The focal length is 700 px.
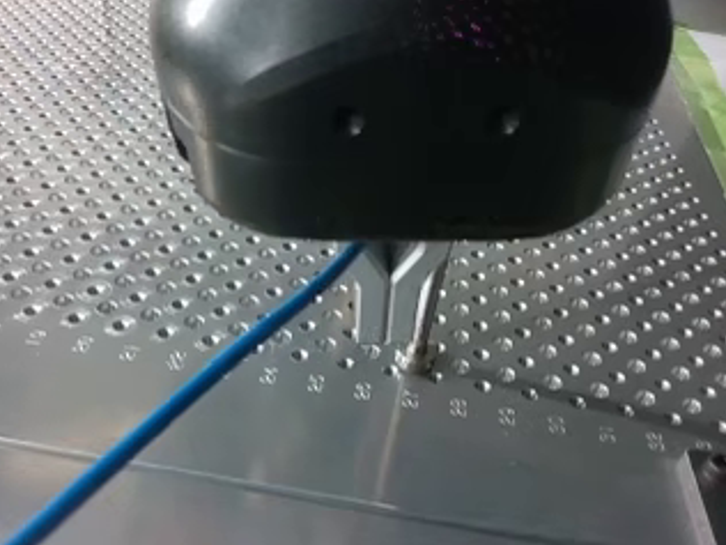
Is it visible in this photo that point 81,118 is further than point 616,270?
Yes

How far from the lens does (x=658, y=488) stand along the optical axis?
0.268 m

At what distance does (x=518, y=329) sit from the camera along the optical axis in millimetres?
334

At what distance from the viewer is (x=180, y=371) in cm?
28.5

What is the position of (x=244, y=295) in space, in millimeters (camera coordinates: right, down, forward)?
(-56, 11, 329)

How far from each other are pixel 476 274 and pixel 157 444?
7.32 inches

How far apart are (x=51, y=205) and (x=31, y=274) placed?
0.061m

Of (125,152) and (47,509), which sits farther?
(125,152)

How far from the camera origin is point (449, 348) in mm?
316

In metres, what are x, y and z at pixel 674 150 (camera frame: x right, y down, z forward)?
(0.224, -0.087, 0.517)

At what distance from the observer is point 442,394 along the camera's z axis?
0.293m

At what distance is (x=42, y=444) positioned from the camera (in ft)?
0.813

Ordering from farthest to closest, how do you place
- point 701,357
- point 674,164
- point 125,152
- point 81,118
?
point 674,164, point 81,118, point 125,152, point 701,357

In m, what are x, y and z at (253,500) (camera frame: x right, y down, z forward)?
(-0.038, 0.080, 0.241)

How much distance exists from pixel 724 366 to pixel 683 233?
116mm

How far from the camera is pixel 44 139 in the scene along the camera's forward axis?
16.82 inches

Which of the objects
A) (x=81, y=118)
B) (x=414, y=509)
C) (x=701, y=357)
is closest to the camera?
(x=414, y=509)

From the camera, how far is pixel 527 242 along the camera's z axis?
15.54 inches

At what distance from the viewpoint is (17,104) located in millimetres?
458

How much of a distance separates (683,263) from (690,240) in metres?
0.028

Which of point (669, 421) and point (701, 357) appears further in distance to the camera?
point (701, 357)

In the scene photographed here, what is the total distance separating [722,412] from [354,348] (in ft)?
0.524

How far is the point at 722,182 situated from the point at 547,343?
240mm
